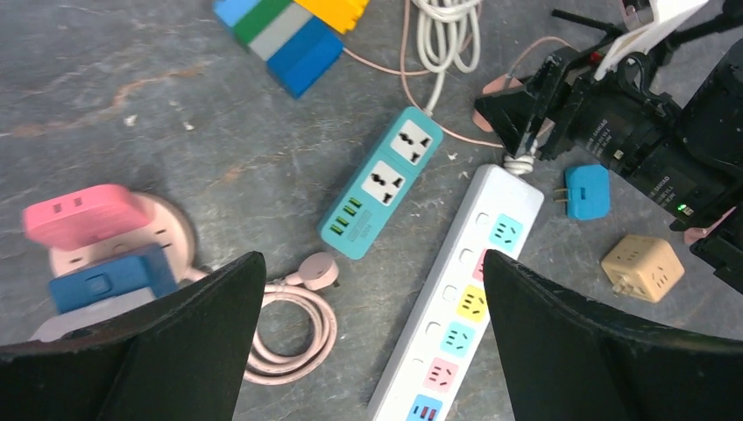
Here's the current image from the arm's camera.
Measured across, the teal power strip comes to 0.052 m.
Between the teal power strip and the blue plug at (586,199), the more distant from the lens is the blue plug.
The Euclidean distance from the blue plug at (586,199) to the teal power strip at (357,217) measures 0.285 m.
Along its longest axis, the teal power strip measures 0.157 m.
